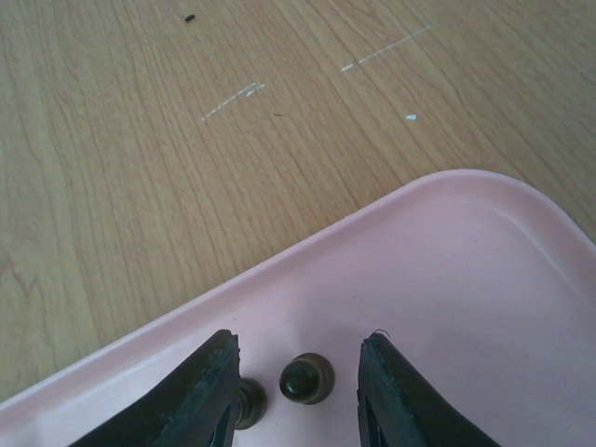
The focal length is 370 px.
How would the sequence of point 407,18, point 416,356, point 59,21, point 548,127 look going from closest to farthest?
point 416,356 < point 548,127 < point 407,18 < point 59,21

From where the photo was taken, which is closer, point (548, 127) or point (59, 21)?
point (548, 127)

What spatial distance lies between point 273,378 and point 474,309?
7.0cm

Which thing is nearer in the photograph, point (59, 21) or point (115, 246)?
point (115, 246)

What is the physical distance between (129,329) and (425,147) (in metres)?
0.136

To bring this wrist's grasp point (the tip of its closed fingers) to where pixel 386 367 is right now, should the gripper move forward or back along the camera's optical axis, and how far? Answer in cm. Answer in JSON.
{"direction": "back", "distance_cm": 2.6}

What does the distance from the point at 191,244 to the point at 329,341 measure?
67 mm

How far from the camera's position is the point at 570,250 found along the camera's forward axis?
11.6 centimetres

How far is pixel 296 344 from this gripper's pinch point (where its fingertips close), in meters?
0.030

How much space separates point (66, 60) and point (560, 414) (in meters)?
0.272

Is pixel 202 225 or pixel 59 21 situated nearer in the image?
pixel 202 225

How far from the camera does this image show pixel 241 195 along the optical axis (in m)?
0.152

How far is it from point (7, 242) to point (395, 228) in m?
0.170

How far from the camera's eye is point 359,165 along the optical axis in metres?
0.148

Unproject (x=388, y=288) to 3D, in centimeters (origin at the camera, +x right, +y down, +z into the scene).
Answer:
(3.1, 2.3, 12.6)

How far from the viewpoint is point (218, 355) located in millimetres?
72

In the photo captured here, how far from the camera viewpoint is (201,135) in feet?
0.548

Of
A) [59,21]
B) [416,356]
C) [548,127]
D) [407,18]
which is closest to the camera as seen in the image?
[416,356]

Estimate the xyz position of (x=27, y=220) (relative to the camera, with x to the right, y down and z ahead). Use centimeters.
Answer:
(-12.5, -0.1, 16.6)

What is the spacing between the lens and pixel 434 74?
0.158 meters

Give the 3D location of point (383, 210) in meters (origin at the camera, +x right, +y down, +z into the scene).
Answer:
(0.030, -0.004, 0.128)

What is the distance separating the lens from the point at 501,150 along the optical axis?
0.140m

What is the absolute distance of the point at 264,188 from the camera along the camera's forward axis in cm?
15.1

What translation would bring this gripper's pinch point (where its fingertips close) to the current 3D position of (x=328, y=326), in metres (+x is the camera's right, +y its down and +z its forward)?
(0.009, 0.001, 0.029)

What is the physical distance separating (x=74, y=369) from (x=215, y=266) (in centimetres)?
5.8

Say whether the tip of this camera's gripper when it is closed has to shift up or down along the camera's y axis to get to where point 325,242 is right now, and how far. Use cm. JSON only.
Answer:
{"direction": "up", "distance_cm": 2.7}

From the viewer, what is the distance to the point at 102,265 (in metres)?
0.151
